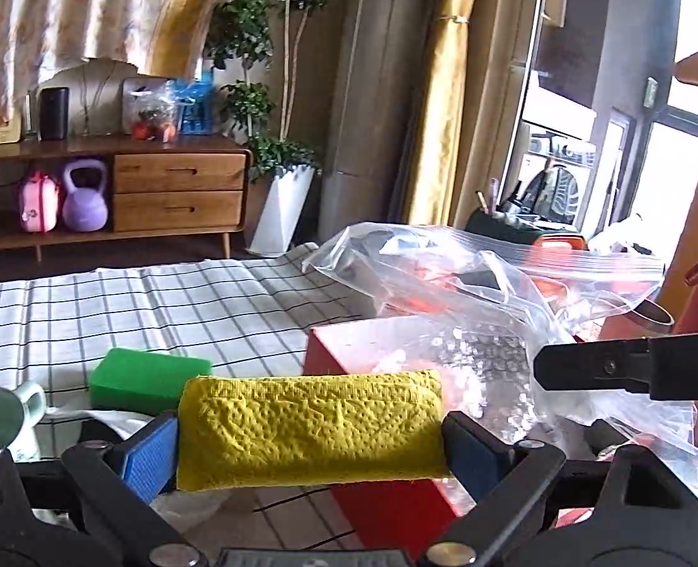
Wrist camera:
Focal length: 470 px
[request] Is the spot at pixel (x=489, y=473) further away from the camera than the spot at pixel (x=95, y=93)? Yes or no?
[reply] No.
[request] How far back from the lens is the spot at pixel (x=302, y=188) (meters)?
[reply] 1.98 meters.
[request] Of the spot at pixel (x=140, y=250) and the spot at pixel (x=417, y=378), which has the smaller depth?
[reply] The spot at pixel (x=417, y=378).
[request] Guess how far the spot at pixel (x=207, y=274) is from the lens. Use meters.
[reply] 0.68 meters.
